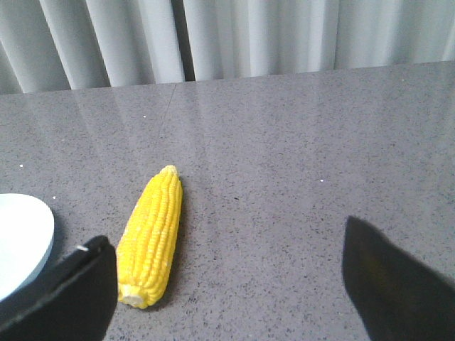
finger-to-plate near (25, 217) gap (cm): 37.4
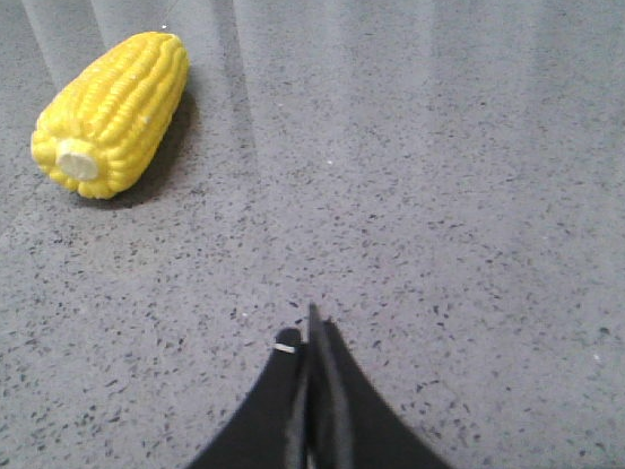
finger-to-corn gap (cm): 16.6
